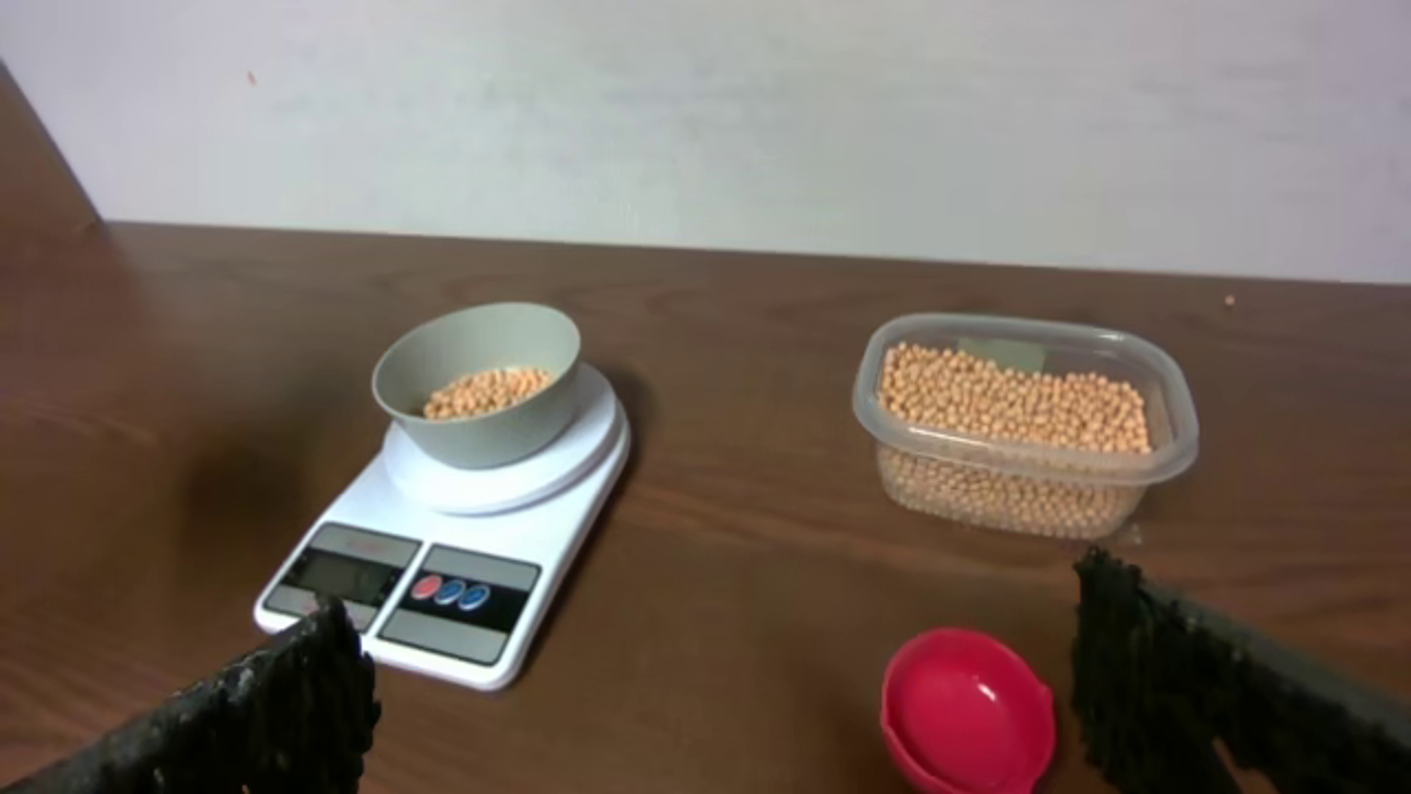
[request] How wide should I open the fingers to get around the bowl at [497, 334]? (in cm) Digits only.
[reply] 11.5
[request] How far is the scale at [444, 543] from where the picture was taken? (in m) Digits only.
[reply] 0.382
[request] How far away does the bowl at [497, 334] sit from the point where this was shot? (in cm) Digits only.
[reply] 45.7
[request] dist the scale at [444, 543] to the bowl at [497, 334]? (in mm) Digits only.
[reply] 140
